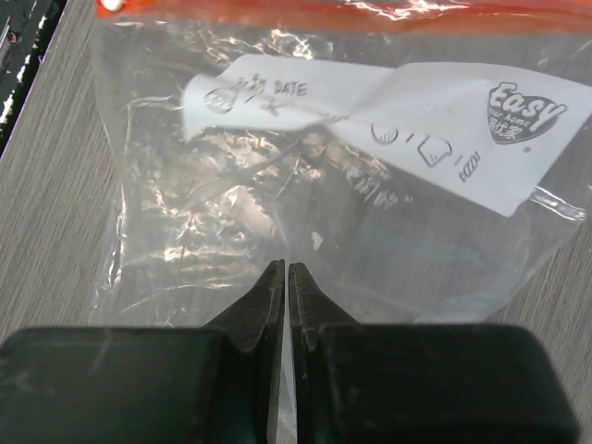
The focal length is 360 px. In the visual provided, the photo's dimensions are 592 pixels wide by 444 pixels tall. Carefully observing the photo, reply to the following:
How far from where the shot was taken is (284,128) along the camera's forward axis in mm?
213

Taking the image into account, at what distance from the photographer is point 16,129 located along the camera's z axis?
213 mm

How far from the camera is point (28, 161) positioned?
21.3 centimetres

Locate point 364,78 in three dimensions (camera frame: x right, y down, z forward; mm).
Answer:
(45, -89, 218)

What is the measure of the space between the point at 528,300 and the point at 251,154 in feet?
0.630

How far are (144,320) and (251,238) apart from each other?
0.259 feet

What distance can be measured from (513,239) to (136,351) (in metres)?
0.241

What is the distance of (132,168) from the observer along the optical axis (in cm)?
21.3

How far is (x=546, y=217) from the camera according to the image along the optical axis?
22.3 cm

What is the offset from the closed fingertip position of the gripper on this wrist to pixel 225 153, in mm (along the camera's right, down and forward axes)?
(-37, -61, 64)

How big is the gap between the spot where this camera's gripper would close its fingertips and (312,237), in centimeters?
6.9

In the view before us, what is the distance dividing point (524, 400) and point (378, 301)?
19.2cm

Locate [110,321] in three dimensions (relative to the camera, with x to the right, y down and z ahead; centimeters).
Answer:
(-10.6, 5.6, 21.2)

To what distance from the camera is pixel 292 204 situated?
216 millimetres

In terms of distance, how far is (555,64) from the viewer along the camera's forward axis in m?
0.224

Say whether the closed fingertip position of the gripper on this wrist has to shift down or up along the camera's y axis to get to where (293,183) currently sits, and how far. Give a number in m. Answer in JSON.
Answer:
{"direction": "up", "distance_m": 0.043}

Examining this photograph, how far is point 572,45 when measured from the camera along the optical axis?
0.736 ft

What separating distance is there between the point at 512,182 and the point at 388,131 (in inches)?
3.28

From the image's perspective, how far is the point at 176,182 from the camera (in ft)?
0.700

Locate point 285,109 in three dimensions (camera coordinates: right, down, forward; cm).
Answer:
(-0.3, -6.9, 21.4)

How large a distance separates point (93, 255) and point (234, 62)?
142mm

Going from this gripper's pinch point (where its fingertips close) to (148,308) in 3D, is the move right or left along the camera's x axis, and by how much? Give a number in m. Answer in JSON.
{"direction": "left", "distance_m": 0.081}
